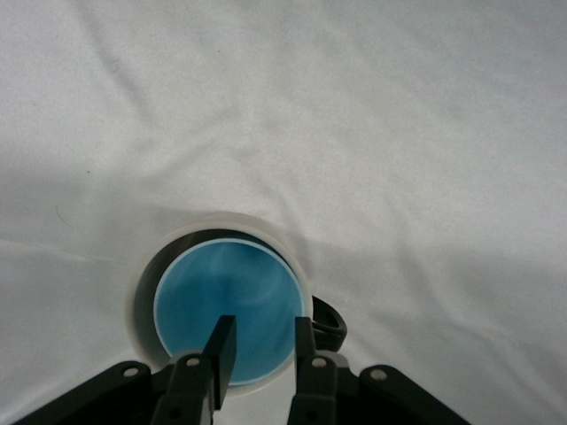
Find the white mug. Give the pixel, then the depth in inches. (143, 293), 6.8 inches
